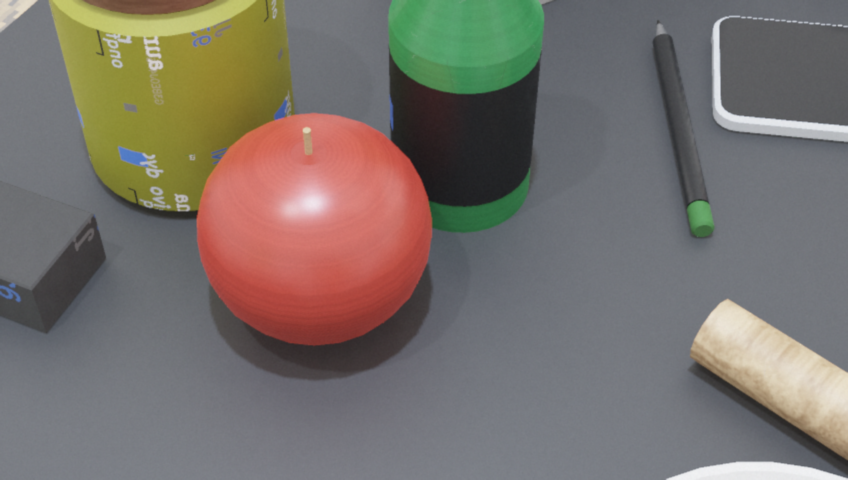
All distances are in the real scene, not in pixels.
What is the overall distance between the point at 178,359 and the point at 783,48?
0.964ft

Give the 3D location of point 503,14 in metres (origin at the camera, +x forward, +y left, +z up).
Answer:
(0.448, -0.027, 0.077)

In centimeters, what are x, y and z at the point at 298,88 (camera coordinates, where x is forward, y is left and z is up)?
(56.8, 5.4, 6.5)

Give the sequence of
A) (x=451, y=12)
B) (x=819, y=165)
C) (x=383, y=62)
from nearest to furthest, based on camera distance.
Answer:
(x=451, y=12), (x=819, y=165), (x=383, y=62)

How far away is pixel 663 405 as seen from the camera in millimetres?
461

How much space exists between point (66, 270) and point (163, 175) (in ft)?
0.168

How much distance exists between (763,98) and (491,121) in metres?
0.145

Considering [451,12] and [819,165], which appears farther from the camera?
[819,165]

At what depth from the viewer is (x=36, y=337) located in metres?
0.479

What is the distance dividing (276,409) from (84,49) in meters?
0.143

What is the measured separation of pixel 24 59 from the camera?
22.83 inches

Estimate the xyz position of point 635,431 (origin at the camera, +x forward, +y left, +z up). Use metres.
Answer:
(0.454, -0.073, -0.066)

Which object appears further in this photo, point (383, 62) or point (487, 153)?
point (383, 62)

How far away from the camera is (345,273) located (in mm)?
428

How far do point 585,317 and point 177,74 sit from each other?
0.171 meters

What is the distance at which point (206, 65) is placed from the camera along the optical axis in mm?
462

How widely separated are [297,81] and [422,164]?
0.104m

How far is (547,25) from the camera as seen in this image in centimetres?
59.7

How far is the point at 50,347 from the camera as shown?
476mm

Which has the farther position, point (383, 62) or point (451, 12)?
point (383, 62)

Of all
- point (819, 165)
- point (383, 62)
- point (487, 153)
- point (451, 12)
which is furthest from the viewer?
point (383, 62)

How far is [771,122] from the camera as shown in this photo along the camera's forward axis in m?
0.545

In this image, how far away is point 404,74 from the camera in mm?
467
